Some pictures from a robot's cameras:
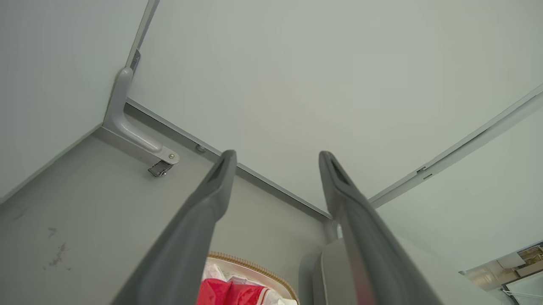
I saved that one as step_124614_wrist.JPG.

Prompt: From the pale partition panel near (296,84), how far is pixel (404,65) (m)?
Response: 0.296 m

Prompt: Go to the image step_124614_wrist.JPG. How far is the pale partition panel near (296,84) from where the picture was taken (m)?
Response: 0.593 m

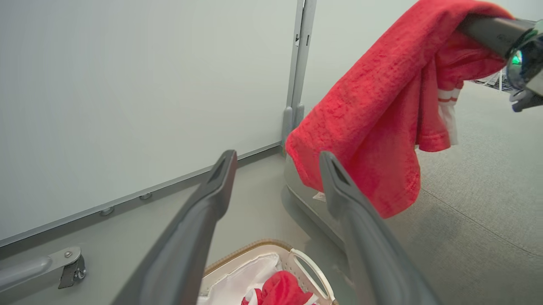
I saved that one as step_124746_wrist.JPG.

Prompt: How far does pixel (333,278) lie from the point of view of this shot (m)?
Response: 0.528 m

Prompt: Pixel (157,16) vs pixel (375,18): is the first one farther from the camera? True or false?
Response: false

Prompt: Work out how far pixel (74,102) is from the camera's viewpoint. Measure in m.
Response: 0.431 m

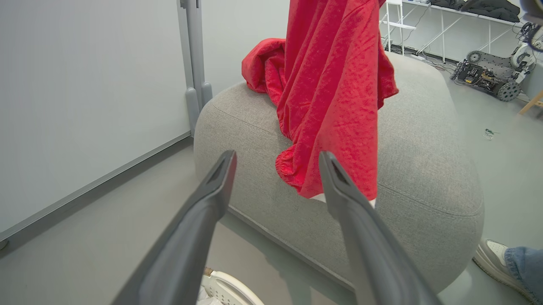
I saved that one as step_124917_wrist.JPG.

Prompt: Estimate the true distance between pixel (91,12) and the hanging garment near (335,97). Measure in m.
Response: 0.519 m

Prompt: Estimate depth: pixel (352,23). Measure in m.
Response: 0.198 m

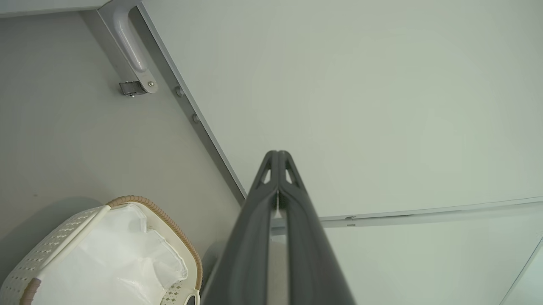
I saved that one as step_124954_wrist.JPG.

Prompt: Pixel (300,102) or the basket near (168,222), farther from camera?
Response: pixel (300,102)

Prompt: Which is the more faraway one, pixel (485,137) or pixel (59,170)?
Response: pixel (485,137)

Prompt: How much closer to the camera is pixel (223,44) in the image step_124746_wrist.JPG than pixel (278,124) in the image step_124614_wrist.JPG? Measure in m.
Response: 0.095 m

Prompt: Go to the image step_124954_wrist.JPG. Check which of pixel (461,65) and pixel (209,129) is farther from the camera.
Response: pixel (209,129)

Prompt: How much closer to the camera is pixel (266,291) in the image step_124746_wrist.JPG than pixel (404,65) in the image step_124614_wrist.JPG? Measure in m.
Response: 0.221 m

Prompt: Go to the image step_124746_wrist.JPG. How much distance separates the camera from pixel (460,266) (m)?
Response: 0.308 m

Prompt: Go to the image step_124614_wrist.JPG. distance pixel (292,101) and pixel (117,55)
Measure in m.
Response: 0.438 m

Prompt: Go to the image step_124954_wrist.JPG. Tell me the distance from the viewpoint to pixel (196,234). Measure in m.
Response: 0.687 m

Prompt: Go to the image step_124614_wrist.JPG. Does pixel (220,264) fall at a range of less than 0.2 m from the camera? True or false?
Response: false

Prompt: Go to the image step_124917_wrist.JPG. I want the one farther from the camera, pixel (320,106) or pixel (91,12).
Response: pixel (91,12)

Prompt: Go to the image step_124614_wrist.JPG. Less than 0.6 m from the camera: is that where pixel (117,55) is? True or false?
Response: true

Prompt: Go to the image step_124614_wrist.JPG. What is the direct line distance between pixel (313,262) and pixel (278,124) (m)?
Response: 0.550 m

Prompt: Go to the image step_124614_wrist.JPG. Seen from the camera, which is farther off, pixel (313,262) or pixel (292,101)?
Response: pixel (313,262)

